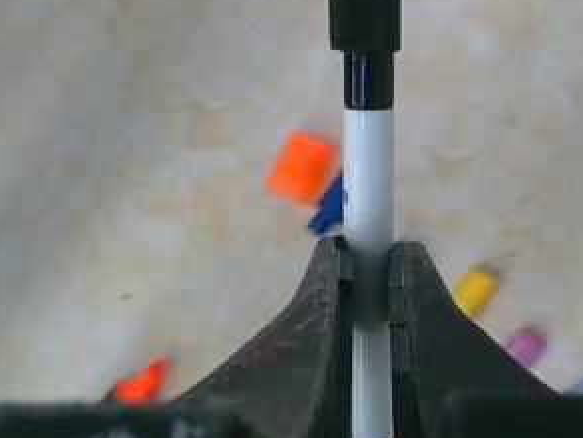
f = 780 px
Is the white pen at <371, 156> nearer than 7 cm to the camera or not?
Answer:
No.
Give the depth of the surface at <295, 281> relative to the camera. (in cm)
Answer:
37.7 cm.
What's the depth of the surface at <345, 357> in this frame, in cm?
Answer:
9.3 cm.
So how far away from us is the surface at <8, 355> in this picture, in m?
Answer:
0.488 m.
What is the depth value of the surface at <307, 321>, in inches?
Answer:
4.2 in.
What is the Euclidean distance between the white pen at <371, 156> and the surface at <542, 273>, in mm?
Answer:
193 mm.
